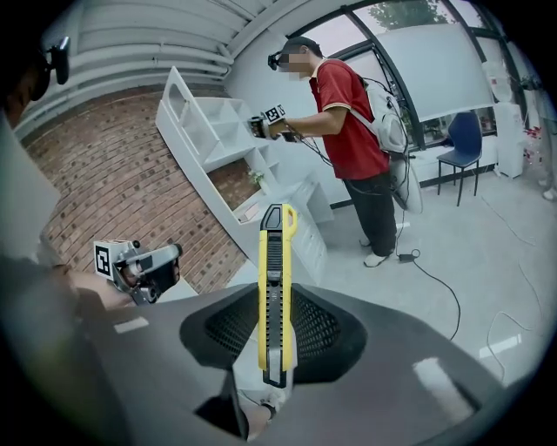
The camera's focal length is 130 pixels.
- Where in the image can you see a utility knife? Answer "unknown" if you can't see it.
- 276,297
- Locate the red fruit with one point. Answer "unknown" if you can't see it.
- unknown
